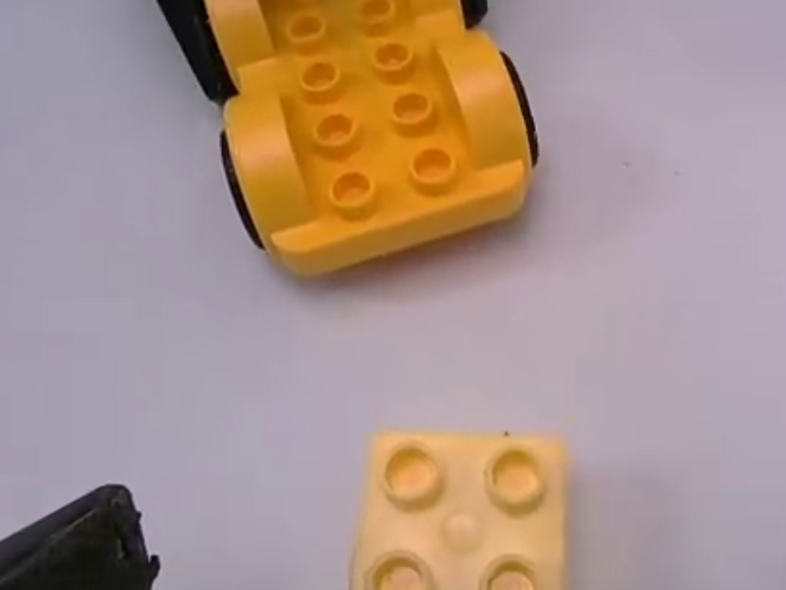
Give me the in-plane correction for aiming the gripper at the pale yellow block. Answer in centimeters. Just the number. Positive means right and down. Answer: (-0.8, +1.8)
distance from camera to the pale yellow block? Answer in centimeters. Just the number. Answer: 10.8
